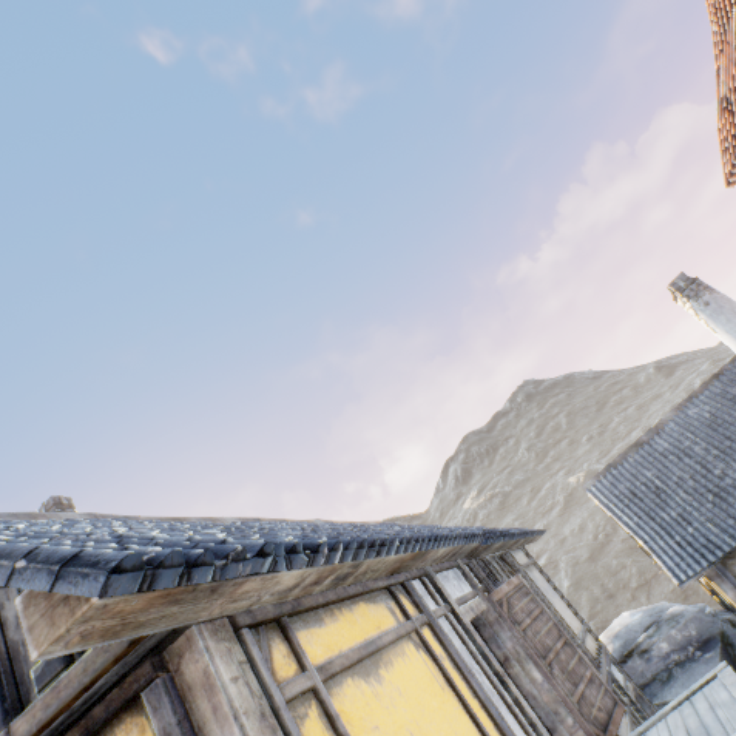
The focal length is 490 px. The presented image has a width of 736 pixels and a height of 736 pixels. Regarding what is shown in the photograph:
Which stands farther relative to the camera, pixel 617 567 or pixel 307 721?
pixel 617 567

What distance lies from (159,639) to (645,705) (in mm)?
11731

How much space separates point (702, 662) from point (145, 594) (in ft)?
46.6

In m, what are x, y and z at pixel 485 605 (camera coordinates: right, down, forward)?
(1.62, 3.23, 6.47)

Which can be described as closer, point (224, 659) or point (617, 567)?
point (224, 659)

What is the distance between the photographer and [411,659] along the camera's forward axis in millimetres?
4021

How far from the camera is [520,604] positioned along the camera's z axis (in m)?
6.87

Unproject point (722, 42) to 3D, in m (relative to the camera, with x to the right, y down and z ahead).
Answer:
(4.40, -4.00, 5.90)

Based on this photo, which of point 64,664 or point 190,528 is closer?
point 64,664

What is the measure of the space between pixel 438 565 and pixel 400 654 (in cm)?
233

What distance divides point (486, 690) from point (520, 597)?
2598mm

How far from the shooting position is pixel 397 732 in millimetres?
3190

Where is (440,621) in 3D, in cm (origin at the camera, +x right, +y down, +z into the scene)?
(79, 267, 505)

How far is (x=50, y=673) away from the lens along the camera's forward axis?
2.50 m

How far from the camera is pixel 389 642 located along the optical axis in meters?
3.90

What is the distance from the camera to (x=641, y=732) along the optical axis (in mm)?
5395

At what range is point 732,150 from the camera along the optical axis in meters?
5.49

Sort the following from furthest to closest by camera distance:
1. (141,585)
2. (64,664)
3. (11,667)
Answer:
(11,667)
(64,664)
(141,585)

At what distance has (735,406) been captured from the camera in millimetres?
12062

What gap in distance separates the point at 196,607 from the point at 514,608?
5733mm

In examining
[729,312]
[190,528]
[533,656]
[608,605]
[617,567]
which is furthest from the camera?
[617,567]

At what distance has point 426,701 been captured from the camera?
12.2 ft

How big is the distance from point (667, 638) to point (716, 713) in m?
8.95
